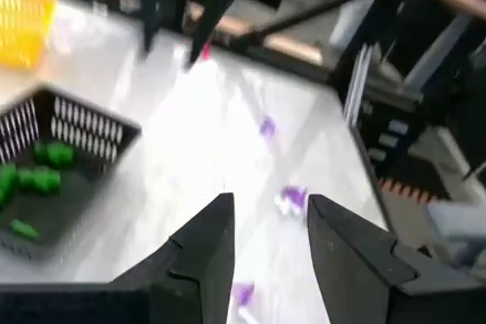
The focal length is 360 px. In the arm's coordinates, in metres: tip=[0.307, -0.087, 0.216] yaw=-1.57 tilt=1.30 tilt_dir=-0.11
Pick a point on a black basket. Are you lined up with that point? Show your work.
Black basket: pixel (49, 116)
Spot straight below the gripper: below the image
Offset right in the image ≈ -0.149 m
Offset up in the image ≈ 0.234 m
Image right, in the arm's axes = (cos(yaw), sin(yaw)) = (cos(-1.57), sin(-1.57)) = (0.001, -1.000)
Image up, in the arm's axes = (-sin(yaw), cos(yaw)) = (1.000, 0.001)
Move = offset right * image right + offset up * image up = -0.149 * (0.001, -1.000) + 0.234 * (1.000, 0.001) = (0.234, 0.149) m
Goal = tip + move = (0.307, -0.087) + (0.234, 0.149) = (0.541, 0.062) m
Distance to move = sqrt(0.234^2 + 0.149^2) = 0.277 m
Lined up (within 0.02 m)? 0.277 >= 0.02, so no
